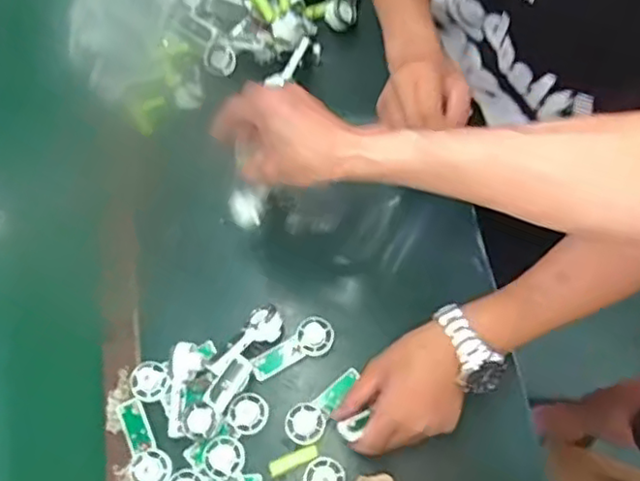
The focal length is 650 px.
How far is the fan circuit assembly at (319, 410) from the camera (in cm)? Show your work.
Endpoints: (350, 367), (302, 445)
Real size ≈ 9.4 cm
Size in the image = sqrt((350 - 302)^2 + (445 - 367)^2) = 92 px
Depth = focal length * real size / size in the image = 650 * 9.4 / 92 = 66.4 cm
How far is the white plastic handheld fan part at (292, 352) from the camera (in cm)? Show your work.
Endpoints: (256, 380), (330, 324)
Real size ≈ 9.9 cm
Size in the image = sqrt((330 - 256)^2 + (380 - 324)^2) = 93 px
Depth = focal length * real size / size in the image = 650 * 9.9 / 93 = 69.2 cm
